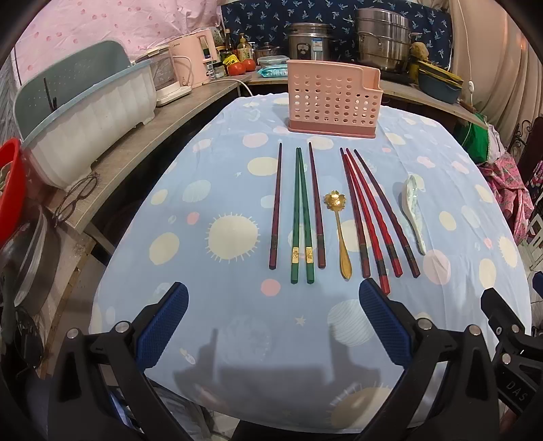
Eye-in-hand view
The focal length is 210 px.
Q: What's nearer the camera in this picture, the surface at (287, 267) or the blue dotted cloth near (217, 189)? Answer in a sentence.
A: It's the surface at (287, 267).
Q: What's nearer the camera in this picture, the pink perforated utensil holder near (333, 101) or the gold flower-bowl spoon near (345, 263)? Answer in a sentence.
A: It's the gold flower-bowl spoon.
Q: What's nearer the camera in this picture, the surface at (382, 85) or the white ceramic soup spoon near (414, 211)? Answer in a sentence.
A: It's the white ceramic soup spoon near (414, 211).
Q: What's nearer the camera in this picture, the surface at (271, 138) or the surface at (248, 71)? Answer in a sentence.
A: It's the surface at (271, 138).
Q: What's nearer the camera in this picture, the surface at (155, 300) or the surface at (259, 62)? Answer in a sentence.
A: It's the surface at (155, 300).
Q: depth of the surface at (169, 298)
Tell me briefly.
A: 0.088 m.
Q: Give an estimate of the distance between the pink perforated utensil holder near (333, 101) and the gold flower-bowl spoon near (345, 263). Tell me briefly.
A: Close to 0.294 m.
